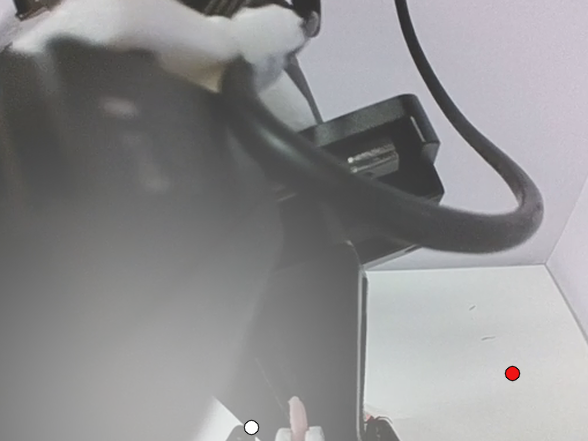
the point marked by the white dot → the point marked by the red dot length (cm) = 53.9
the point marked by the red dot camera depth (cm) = 48.3
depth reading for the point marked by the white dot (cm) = 8.8
